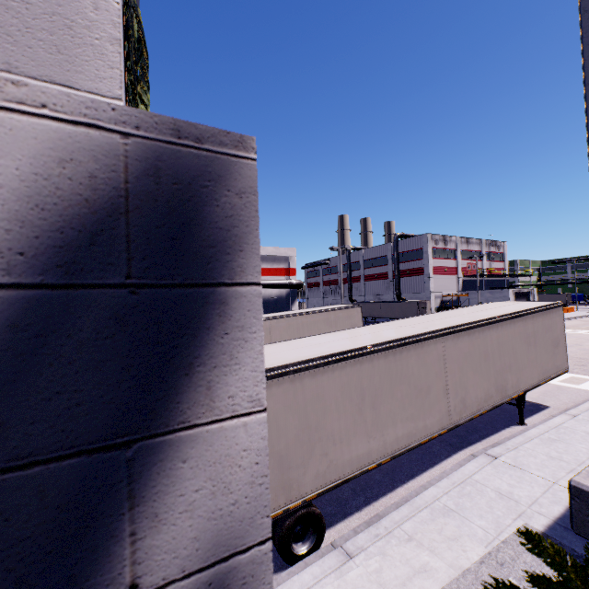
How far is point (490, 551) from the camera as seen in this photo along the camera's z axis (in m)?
5.26

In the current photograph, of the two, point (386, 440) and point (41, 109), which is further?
point (386, 440)

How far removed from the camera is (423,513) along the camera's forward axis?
639cm

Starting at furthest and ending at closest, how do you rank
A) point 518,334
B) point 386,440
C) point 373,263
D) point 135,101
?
point 373,263 → point 518,334 → point 386,440 → point 135,101

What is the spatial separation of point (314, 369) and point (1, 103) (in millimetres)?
6155

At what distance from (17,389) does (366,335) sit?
850cm

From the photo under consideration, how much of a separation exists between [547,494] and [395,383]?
390 cm

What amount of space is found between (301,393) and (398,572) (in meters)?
3.34

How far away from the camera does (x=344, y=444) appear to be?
255 inches

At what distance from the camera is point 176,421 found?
1.39 feet

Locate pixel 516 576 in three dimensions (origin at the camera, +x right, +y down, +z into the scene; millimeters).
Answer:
(3608, 4580, 4781)

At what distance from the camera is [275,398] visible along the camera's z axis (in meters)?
5.74

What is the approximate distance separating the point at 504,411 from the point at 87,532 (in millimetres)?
14840

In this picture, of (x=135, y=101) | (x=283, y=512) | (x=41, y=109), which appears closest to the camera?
(x=41, y=109)

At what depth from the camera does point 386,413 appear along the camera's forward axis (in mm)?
7109

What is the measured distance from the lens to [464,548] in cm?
548

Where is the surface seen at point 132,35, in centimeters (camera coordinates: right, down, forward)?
(-121, -194, 220)

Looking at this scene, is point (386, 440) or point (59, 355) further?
point (386, 440)

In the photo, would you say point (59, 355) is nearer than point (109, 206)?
Yes

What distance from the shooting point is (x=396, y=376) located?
7305 millimetres

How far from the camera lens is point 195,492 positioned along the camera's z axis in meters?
0.43

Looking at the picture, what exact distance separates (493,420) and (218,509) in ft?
44.7

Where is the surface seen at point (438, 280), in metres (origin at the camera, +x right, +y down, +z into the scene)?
(24.90, -2.47, 50.91)
